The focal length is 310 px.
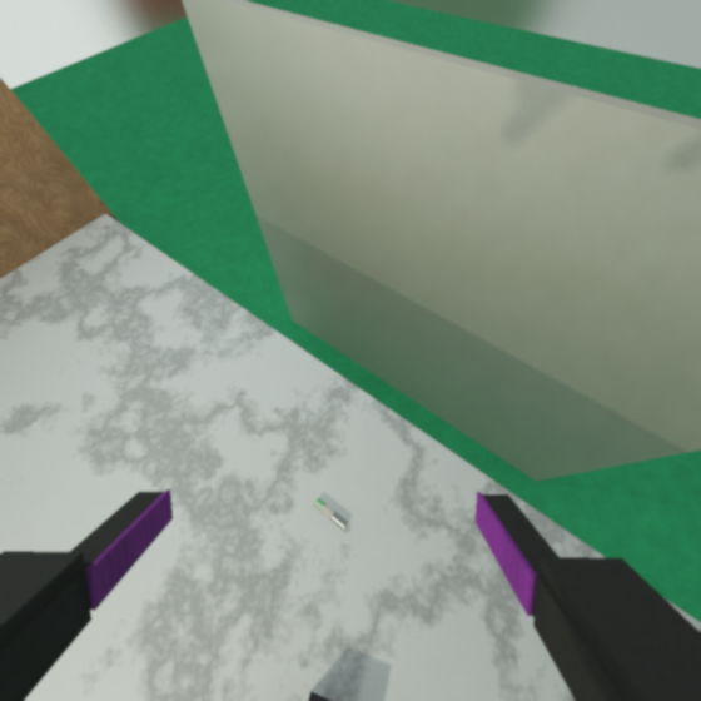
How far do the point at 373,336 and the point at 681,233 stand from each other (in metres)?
0.81

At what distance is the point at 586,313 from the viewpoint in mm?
542

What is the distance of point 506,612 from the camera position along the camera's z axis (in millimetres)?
326

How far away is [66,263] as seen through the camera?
0.58m

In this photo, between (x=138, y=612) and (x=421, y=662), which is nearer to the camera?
(x=421, y=662)

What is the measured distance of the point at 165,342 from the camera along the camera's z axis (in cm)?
49.3

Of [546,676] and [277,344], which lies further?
[277,344]

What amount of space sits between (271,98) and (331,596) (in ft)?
2.74

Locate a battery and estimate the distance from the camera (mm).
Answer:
(331, 513), 364 mm

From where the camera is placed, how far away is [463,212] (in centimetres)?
54.4

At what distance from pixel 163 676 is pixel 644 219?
2.482 feet

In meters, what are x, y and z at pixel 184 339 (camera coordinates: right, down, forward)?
(-0.265, -0.017, 0.494)

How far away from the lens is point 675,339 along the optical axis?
482 mm

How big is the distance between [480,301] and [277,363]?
0.46m

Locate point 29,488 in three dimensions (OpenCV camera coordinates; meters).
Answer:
(-0.411, 0.177, 0.396)

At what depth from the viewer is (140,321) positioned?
1.685 feet

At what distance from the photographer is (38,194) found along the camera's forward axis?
547mm

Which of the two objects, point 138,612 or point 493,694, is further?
point 138,612
